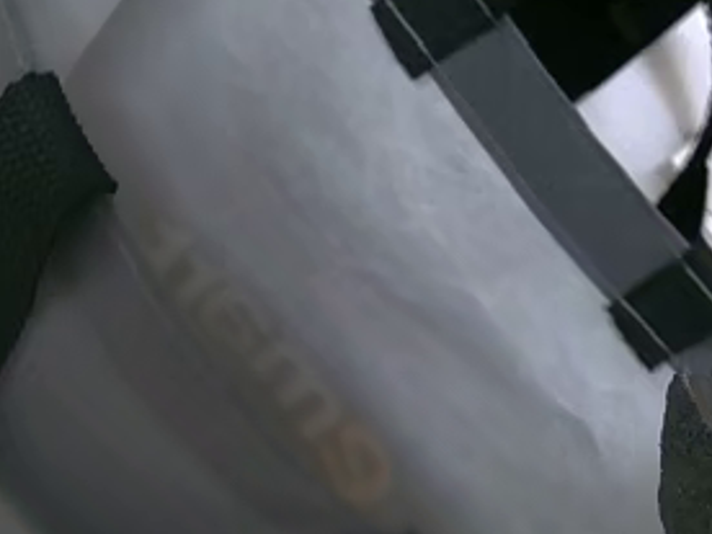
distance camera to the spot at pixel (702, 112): 30.6 cm
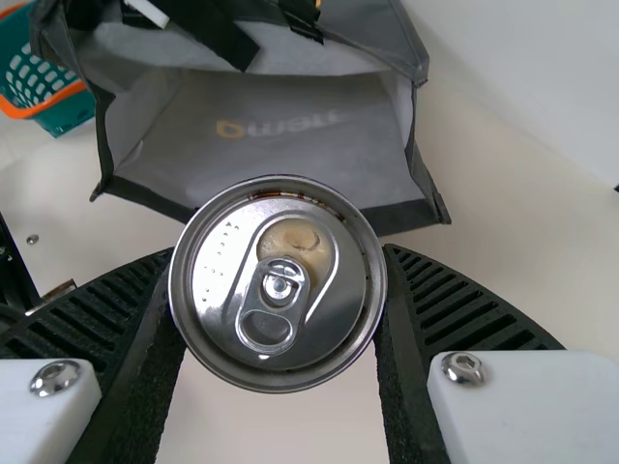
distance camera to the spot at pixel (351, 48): 27.8 cm
